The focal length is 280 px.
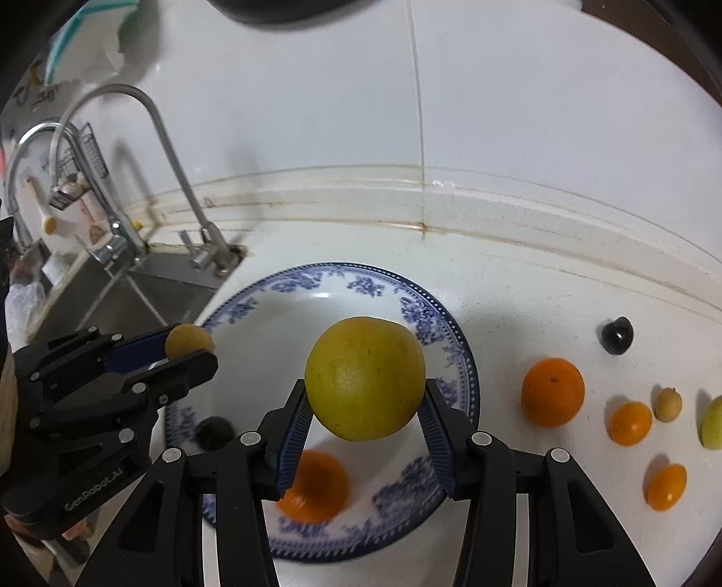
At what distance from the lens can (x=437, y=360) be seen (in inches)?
6.57

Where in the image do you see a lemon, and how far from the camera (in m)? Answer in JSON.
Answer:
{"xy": [364, 377], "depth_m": 0.093}

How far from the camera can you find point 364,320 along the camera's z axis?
10.6 centimetres

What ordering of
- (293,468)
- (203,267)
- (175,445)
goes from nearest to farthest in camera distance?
(293,468) → (175,445) → (203,267)

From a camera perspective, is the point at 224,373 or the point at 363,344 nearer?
the point at 363,344

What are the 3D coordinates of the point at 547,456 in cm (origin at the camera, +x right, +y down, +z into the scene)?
(5.6, 4.4, 6.3)

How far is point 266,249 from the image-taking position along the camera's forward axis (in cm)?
29.0

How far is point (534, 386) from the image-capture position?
130 mm

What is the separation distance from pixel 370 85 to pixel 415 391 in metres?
0.24

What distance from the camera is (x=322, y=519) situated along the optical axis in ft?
0.34

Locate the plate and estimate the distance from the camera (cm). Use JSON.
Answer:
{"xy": [465, 366], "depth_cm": 15.8}

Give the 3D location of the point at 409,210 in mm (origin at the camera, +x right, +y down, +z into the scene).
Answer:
(44, -101, 265)

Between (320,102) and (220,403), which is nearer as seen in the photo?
(220,403)

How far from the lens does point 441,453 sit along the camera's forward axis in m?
0.08

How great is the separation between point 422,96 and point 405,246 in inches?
5.64

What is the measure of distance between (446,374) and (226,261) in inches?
10.66

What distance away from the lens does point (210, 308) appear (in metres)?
0.24

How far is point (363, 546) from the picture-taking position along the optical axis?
99mm

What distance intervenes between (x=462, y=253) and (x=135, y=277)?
0.49 metres
